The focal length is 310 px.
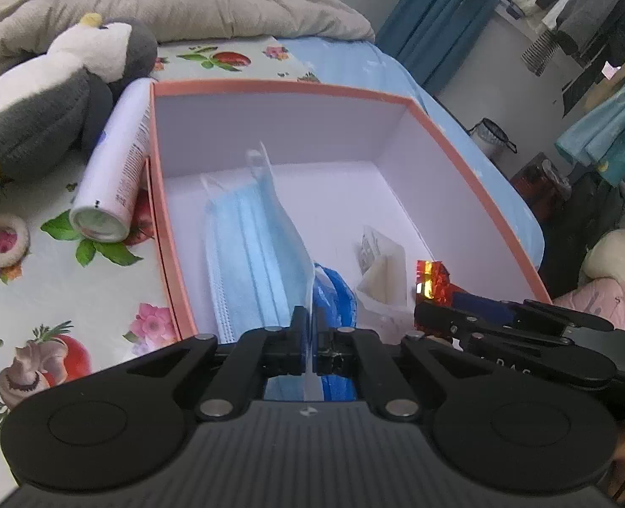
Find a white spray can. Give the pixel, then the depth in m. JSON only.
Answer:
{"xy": [117, 161], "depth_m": 0.232}

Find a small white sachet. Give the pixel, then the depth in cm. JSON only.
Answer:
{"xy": [382, 266], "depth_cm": 29.6}

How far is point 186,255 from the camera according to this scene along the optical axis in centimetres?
26.9

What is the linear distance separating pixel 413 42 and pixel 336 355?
7.858 feet

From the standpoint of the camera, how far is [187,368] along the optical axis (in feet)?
0.24

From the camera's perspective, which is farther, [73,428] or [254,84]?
[254,84]

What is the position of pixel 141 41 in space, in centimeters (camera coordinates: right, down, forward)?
(-20.7, -25.3, 27.3)

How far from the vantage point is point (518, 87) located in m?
1.53

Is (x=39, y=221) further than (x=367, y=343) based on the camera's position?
Yes

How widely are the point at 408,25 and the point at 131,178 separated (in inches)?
92.47

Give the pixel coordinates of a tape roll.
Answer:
(1, 239)

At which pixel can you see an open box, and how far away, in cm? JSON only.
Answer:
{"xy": [288, 86], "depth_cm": 26.8}

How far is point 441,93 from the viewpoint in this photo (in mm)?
2013

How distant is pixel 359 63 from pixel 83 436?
77.7cm

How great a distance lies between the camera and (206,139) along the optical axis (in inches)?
10.97

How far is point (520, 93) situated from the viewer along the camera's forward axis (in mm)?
1541

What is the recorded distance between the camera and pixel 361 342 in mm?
99

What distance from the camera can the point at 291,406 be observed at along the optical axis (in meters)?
0.06

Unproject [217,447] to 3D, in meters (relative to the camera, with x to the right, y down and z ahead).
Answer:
(-0.017, 0.036, 0.048)

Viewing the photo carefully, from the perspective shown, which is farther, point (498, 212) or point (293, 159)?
point (293, 159)

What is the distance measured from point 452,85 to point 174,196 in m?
2.31
